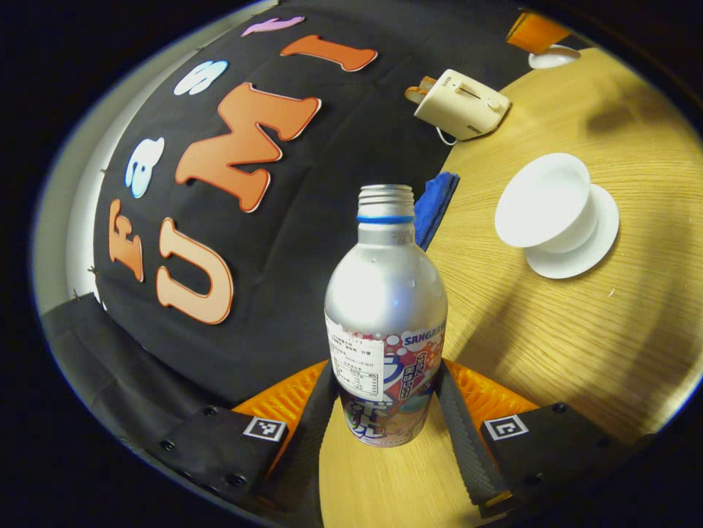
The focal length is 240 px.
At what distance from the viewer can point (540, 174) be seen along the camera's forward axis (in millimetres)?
102

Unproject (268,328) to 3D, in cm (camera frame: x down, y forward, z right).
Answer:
(18.0, 54.5, -21.3)

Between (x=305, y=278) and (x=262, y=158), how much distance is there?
324 millimetres

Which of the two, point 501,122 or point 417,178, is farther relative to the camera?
point 417,178

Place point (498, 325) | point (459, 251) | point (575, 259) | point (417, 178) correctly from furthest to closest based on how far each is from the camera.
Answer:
point (417, 178) > point (459, 251) > point (498, 325) > point (575, 259)

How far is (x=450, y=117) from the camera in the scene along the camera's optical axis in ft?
1.085

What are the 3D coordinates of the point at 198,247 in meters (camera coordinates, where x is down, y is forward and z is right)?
(-0.047, 0.486, -0.377)

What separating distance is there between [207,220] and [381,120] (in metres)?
0.491

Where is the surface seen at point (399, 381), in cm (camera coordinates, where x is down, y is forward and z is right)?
(6.0, 9.2, 2.0)

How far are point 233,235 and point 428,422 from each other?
52.4 centimetres

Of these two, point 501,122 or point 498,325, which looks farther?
point 501,122

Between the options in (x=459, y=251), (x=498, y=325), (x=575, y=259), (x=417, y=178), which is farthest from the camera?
(x=417, y=178)

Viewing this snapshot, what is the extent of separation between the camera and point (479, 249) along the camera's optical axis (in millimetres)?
223

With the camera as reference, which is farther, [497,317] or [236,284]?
[236,284]

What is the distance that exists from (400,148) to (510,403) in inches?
22.25

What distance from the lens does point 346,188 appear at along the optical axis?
0.486 meters

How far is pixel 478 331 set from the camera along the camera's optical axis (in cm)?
16.2

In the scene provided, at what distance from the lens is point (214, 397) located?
0.574m

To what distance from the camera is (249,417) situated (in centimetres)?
6.6

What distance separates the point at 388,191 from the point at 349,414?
139 mm

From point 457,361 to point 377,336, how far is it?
5.05 inches

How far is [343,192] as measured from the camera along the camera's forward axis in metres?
0.488

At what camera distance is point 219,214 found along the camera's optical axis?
1.542ft
